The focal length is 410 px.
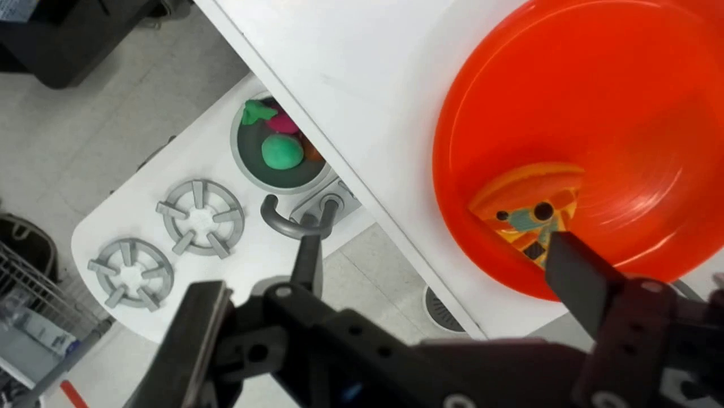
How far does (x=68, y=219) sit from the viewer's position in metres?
1.238

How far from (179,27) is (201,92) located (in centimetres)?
16.2

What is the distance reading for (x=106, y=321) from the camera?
121.9cm

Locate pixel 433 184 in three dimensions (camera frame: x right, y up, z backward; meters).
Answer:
(0.046, 0.012, -0.263)

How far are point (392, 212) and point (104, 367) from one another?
60.97 inches

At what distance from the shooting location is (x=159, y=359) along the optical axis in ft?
0.291

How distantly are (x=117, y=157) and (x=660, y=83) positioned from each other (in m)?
1.270

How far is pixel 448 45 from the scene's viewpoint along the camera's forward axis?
240 millimetres

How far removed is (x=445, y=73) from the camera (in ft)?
0.800

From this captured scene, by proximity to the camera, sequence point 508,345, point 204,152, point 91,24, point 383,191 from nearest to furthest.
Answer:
point 508,345 → point 383,191 → point 91,24 → point 204,152

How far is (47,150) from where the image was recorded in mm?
1172

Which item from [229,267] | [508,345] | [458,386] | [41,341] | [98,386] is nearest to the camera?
[458,386]

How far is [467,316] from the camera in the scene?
11.42 inches

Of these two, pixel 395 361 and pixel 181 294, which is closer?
pixel 395 361

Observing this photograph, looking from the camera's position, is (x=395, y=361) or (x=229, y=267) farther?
(x=229, y=267)

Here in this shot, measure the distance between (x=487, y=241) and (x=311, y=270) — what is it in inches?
6.48

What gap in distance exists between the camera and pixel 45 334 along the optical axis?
118.5 cm

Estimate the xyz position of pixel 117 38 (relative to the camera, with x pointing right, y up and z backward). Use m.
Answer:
(-0.211, 0.143, -0.360)

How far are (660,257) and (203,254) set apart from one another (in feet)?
2.124

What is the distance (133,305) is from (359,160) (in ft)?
2.195

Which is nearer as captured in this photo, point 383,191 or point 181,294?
point 383,191

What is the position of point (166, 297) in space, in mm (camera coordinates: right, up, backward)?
(-353, -170, -754)

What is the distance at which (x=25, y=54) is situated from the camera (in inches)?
14.07
